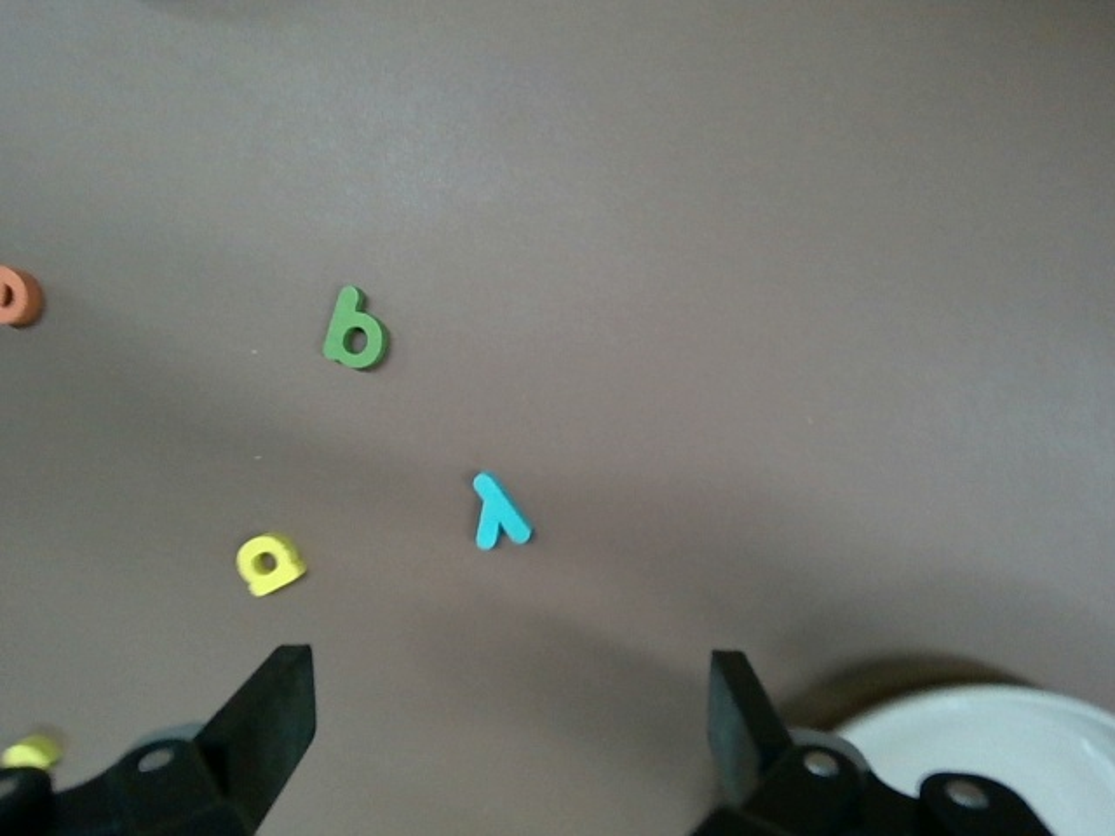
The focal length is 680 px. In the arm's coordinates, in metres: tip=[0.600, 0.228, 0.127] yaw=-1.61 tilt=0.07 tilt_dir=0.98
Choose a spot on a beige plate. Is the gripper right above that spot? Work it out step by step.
Beige plate: pixel (976, 723)
Spot straight below the gripper: (552, 530)
Offset right in the picture: about 0.183 m
Offset up in the picture: about -0.085 m
Picture right, in the arm's axes = (cos(yaw), sin(yaw)) = (cos(-1.61), sin(-1.61)) = (-0.039, -0.999)
Picture up, in the arm's axes = (-sin(yaw), cos(yaw)) = (0.999, -0.039)
Move = offset right * picture right + offset up * picture up = 0.183 * (-0.039, -0.999) + (-0.085) * (0.999, -0.039) = (-0.092, -0.180) m
Target = tip + move = (0.600, 0.228) + (-0.092, -0.180) = (0.508, 0.048) m
Distance to move = sqrt((-0.092)^2 + (-0.180)^2) = 0.202 m
Lined up (within 0.02 m)? 0.202 >= 0.02, so no
